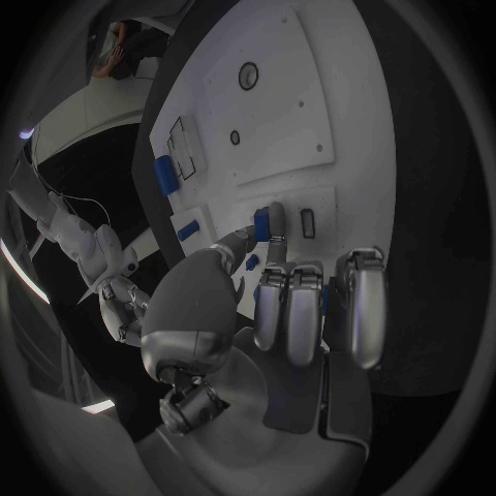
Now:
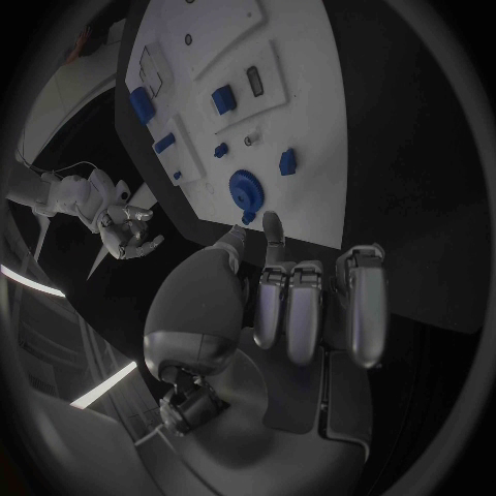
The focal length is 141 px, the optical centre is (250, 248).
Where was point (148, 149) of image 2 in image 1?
[165, 216]
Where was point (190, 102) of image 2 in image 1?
[223, 201]
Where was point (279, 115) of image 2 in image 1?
[323, 257]
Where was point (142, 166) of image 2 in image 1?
[154, 222]
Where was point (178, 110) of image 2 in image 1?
[207, 200]
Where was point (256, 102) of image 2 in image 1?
[304, 243]
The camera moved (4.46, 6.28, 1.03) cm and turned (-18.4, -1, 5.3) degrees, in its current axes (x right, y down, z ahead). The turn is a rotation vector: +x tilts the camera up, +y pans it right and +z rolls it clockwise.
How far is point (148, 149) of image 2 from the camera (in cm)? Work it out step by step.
Match in image 1: (165, 216)
Lens distortion: too large to triangulate
Estimated depth ≈ 30.0 cm
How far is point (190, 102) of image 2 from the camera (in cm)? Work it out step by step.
Match in image 1: (223, 201)
Lens distortion: too large to triangulate
Estimated depth ≈ 14.6 cm
